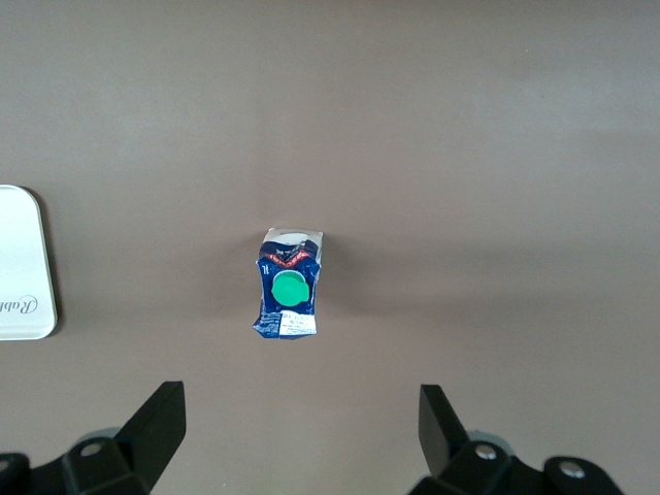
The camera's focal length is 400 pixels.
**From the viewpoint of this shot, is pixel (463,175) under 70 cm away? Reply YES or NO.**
YES

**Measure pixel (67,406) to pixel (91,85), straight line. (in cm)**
47.4 cm

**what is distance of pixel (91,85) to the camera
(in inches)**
20.1 in

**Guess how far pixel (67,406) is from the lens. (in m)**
0.606 m

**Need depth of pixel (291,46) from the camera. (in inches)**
20.0 in

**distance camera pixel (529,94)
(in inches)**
20.7 in

